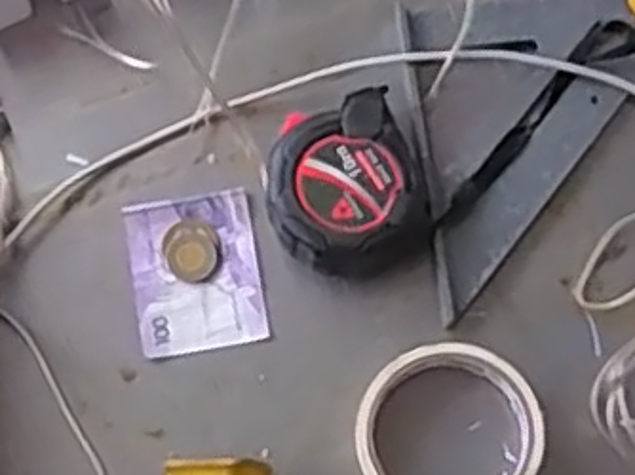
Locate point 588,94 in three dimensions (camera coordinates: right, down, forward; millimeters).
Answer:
(148, -78, 593)

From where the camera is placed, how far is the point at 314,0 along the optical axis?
63.9 centimetres

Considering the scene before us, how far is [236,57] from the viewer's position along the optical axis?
0.623 m

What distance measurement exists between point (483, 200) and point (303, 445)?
0.159 m

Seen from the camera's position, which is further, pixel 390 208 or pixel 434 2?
pixel 434 2

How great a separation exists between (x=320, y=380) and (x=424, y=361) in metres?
0.055

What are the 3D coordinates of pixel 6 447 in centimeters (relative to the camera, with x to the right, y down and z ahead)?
(-16.0, 10.8, 55.7)

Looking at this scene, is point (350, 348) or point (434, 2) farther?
point (434, 2)

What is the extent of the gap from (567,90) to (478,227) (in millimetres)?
94

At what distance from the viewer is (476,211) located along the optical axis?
57.0 centimetres

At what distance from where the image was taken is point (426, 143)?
57.7 centimetres

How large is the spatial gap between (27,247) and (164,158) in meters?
0.086

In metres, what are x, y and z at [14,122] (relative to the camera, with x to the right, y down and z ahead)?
(-0.165, -0.062, 0.605)

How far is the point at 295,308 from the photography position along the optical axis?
1.854 feet

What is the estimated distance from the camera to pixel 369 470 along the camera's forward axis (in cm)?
51.8

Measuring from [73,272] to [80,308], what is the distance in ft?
0.065

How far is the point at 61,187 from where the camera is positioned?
23.17 inches

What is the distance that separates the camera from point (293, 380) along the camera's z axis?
1.820 ft

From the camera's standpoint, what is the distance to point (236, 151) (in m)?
0.595

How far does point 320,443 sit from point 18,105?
25.0 centimetres

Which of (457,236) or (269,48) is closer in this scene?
(457,236)
